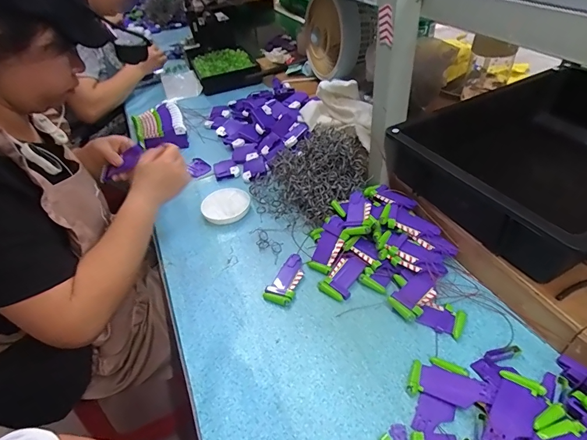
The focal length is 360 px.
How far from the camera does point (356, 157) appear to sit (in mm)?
692

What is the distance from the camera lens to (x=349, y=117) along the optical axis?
2.446 feet

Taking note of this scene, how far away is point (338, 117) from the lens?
776mm

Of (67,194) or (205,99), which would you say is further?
(205,99)

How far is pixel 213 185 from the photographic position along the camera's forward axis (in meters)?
0.751

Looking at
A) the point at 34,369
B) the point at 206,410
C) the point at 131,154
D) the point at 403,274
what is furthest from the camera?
the point at 34,369

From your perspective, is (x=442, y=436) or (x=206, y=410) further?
(x=206, y=410)

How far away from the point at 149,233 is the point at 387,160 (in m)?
0.433

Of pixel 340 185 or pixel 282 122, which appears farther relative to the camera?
pixel 282 122

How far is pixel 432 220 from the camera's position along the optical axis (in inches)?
22.81

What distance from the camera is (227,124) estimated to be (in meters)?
0.954

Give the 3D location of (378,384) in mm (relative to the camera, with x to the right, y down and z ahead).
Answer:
(101, 197, 436)

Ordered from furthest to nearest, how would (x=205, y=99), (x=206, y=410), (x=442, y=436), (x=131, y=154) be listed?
(x=205, y=99), (x=131, y=154), (x=206, y=410), (x=442, y=436)

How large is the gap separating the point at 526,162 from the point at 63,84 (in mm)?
849

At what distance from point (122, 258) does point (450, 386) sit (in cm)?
49.4

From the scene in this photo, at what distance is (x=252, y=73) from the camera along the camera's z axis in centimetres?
110.3

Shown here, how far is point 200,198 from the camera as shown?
28.26 inches

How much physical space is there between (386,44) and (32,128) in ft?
1.904

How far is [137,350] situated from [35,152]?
1.235 ft

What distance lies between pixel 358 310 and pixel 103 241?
39.5 cm

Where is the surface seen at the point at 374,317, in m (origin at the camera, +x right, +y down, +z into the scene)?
(0.111, 0.135, 0.504)

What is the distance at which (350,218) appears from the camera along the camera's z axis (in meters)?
0.590

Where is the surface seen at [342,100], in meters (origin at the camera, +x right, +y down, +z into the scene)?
(0.103, -0.254, 0.772)
